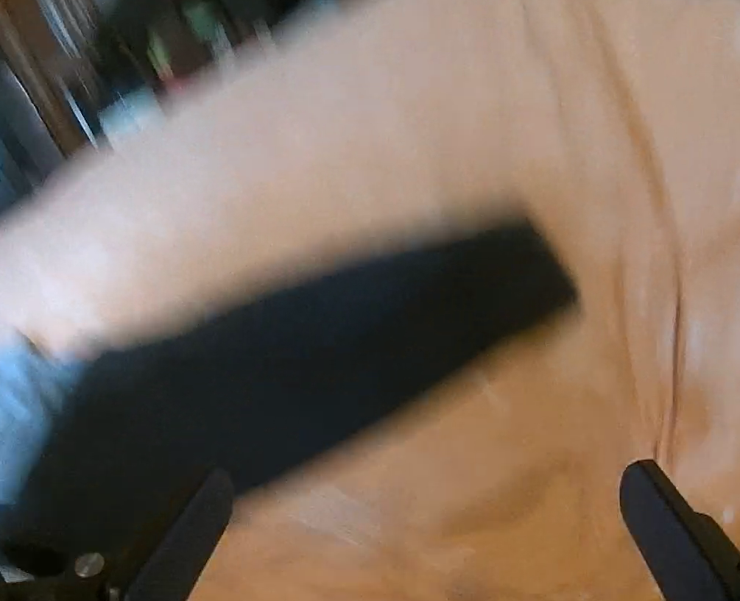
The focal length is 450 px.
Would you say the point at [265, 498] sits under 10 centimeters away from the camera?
No
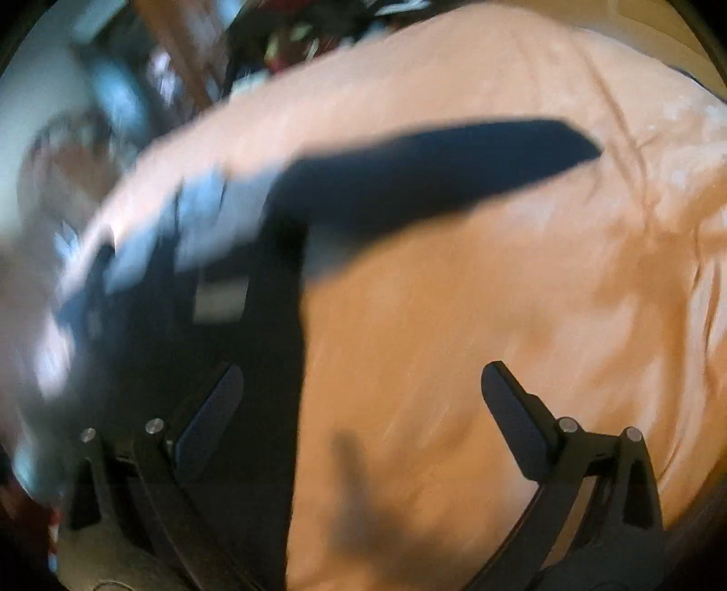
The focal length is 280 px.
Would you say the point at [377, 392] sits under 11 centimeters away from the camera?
No
